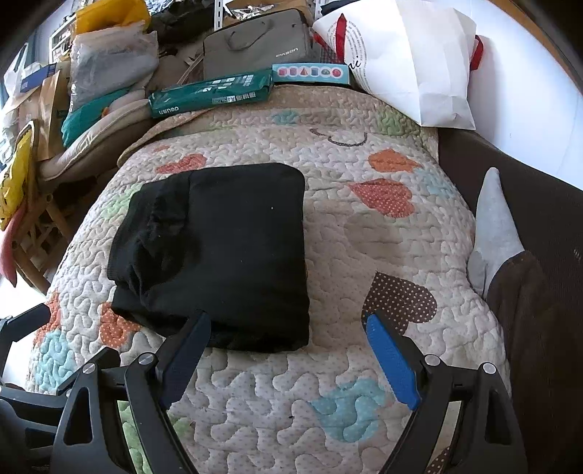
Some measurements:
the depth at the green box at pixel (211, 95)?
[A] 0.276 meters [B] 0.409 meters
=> B
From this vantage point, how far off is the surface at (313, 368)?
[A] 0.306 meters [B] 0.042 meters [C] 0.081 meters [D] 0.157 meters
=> D
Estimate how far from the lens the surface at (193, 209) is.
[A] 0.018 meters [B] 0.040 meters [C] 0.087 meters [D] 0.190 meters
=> D
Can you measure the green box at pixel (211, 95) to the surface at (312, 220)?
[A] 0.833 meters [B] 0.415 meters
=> B
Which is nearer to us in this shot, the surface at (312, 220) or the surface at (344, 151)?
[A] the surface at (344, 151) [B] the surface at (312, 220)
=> B
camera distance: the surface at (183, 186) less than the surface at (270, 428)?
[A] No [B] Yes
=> A
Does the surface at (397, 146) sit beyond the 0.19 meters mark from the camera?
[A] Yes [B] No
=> A
